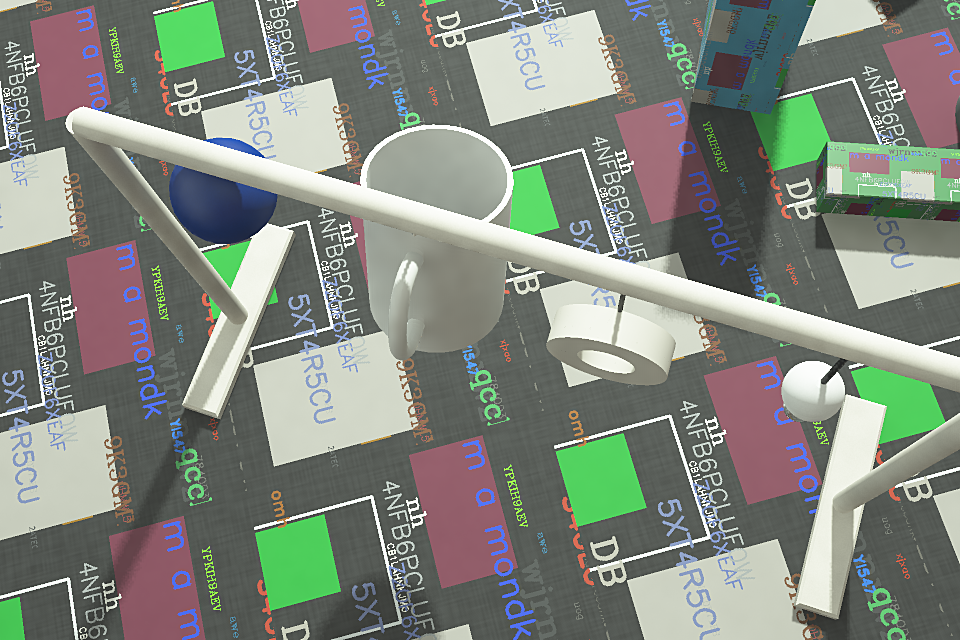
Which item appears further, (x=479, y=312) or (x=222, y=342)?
(x=222, y=342)

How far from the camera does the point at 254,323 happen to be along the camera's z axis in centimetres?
87.0

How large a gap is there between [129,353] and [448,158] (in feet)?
1.237

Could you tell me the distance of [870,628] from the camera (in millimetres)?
786

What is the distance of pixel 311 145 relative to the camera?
3.046 ft

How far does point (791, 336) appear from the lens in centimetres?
51.3

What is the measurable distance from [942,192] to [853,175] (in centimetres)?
6.7

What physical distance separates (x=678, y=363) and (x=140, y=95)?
1.657 ft

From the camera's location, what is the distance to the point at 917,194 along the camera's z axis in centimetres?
84.8

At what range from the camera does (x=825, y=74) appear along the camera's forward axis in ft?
3.032

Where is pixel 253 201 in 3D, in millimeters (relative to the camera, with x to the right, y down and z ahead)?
(-117, -61, 579)

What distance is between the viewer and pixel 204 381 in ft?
2.809

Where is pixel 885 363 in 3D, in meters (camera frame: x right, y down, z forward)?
(0.184, 0.020, 0.507)

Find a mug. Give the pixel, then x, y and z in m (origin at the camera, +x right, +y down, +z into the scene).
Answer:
(436, 268), at (-0.023, -0.027, 0.588)

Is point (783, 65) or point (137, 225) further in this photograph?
point (137, 225)

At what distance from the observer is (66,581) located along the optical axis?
826 mm

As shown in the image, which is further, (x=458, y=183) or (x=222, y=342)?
(x=222, y=342)

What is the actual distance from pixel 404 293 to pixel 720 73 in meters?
0.420
